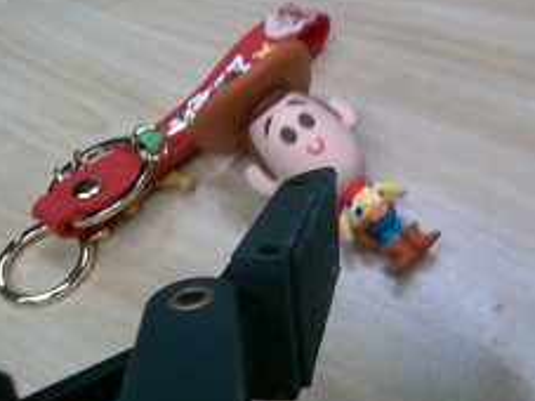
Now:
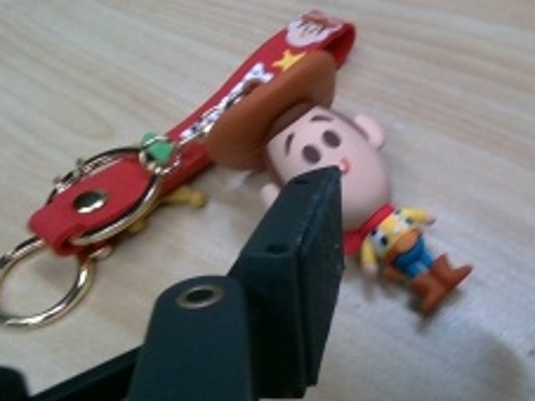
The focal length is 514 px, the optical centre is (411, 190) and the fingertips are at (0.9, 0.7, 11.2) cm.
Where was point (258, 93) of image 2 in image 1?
[237, 82]
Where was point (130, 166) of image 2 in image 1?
[123, 155]
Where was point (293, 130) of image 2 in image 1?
[271, 114]
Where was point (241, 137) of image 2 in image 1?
[225, 124]
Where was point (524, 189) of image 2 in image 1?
[491, 162]
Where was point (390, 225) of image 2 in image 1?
[363, 197]
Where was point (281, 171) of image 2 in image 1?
[263, 153]
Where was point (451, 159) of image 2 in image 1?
[422, 136]
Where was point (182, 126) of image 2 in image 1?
[170, 116]
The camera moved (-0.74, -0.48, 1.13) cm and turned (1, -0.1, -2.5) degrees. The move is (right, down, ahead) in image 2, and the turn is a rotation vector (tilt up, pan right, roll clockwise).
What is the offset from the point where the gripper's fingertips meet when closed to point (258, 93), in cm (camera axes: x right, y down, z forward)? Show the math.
In image 1: (237, 82)
Lens distortion: small
With the camera's turn undone = (237, 82) rotated by (-1, 0.1, 2.5) degrees = (243, 84)
Parallax in x = 243 - 258 = -15 px
Pixels from centre = 243 - 411 = -168 px
Depth = (focal length · move right - pixels from centre · move ahead) / parallax = (514 · (-0.74) - (-168) · 1.13) / (-15) = (-380.36 - (-189.84)) / (-15) = -190.52 / (-15) = 12.7 cm
Right of the camera = (x - centre x) · depth / focal length = (258 - 411) · 12.7 / 514 = -3.8 cm
Down from the camera = (y - centre y) · depth / focal length = (93 - 190) · 12.7 / 514 = -2.4 cm
From the fingertips = (right, down, depth) - fingertips = (-3.8, -2.4, 12.7) - (0.9, 0.7, 11.2) = (-4.7, -3.1, 1.5) cm
If I closed now, would that point be between the fingertips? no
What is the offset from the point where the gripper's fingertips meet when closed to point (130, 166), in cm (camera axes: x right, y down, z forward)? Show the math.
In image 1: (123, 155)
Lens distortion: small, but the point shifts too little to triangulate reliably
Depth ≈ 13.3 cm
Right of the camera = (x - centre x) · depth / focal length = (130 - 411) · 13.3 / 514 = -7.3 cm
Down from the camera = (y - centre y) · depth / focal length = (166 - 190) · 13.3 / 514 = -0.6 cm
From the fingertips = (right, down, depth) - fingertips = (-7.3, -0.6, 13.3) - (0.9, 0.7, 11.2) = (-8.2, -1.3, 2.1) cm
If I closed now, would that point be between the fingertips? no
